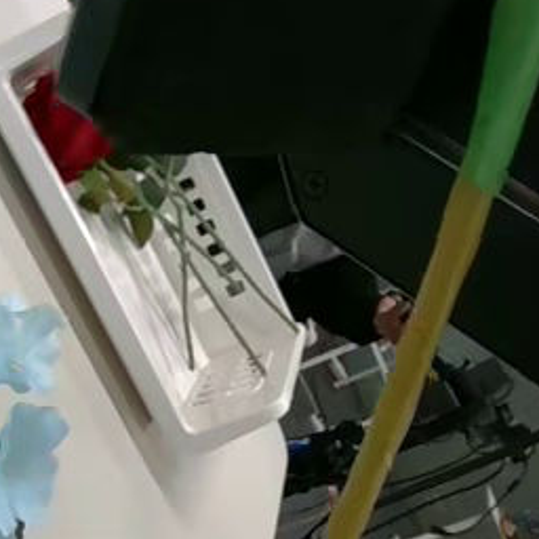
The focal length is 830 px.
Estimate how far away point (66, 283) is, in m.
0.686
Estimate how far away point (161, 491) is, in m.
0.699
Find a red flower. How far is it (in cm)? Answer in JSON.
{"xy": [70, 142], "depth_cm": 64.6}
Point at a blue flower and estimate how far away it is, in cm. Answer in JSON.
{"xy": [24, 468], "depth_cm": 35.9}
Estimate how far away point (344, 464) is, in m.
1.258
